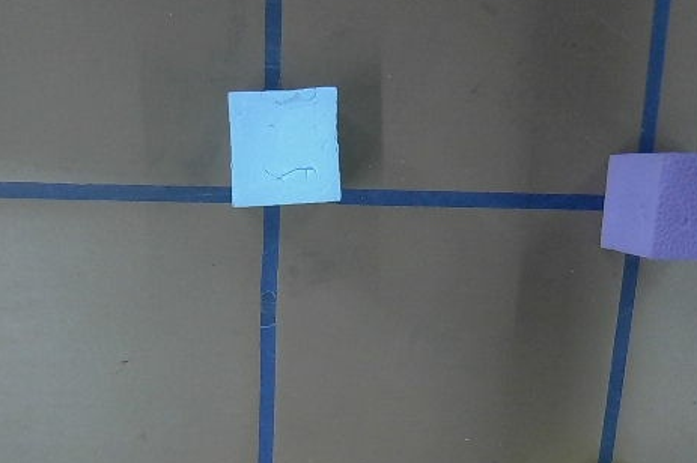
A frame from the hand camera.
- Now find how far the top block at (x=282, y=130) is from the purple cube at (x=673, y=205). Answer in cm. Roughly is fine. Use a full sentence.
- The real-world distance between the purple cube at (x=673, y=205) and the top block at (x=282, y=130) is approximately 22 centimeters.
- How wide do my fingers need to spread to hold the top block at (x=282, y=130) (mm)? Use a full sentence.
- The estimated width of the top block at (x=282, y=130) is 57 millimeters.
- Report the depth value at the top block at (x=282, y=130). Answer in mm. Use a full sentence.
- The top block at (x=282, y=130) appears at a camera distance of 375 millimeters.
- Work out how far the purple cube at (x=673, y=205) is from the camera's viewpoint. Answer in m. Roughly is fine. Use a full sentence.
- The purple cube at (x=673, y=205) is at a depth of 0.39 meters.
